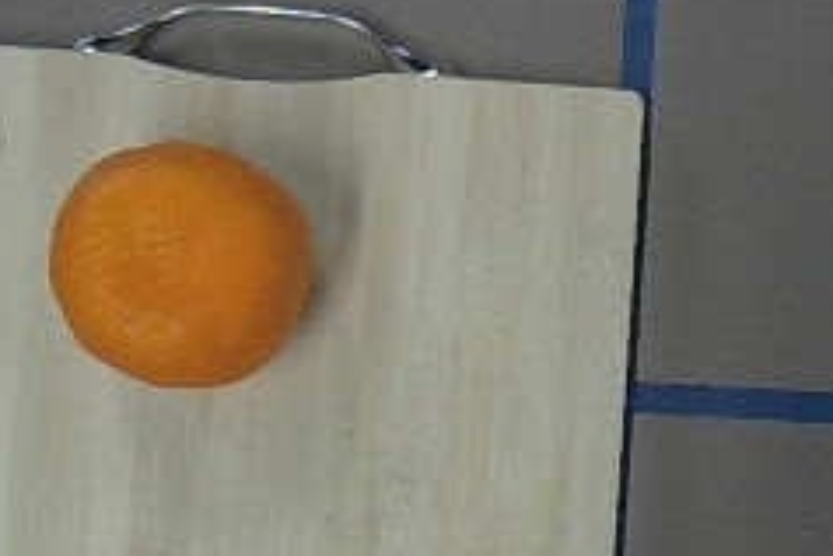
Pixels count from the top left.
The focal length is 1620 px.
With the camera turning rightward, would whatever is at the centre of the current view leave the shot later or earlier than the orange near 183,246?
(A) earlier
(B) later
B
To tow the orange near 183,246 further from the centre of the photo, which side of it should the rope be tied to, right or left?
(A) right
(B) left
B
